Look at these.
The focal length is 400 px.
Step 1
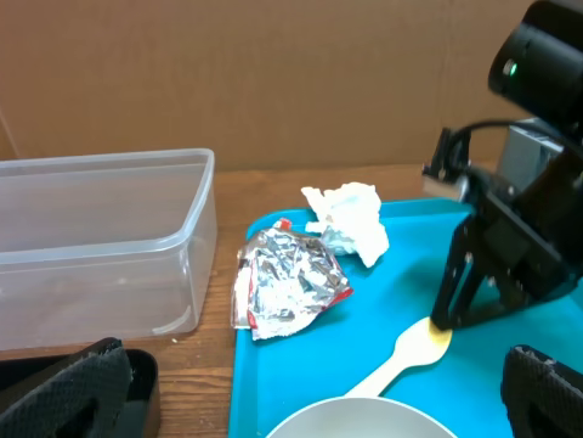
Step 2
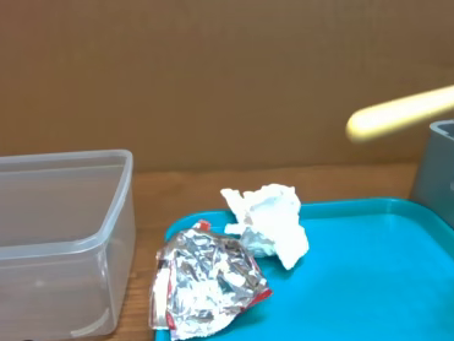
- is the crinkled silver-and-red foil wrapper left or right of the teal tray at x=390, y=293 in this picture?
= left
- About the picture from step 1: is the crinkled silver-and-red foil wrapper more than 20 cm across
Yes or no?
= No
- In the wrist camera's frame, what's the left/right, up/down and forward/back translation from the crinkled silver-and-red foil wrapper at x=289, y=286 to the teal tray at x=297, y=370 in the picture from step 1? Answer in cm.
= right: 0.8, down: 5.7 and back: 2.9
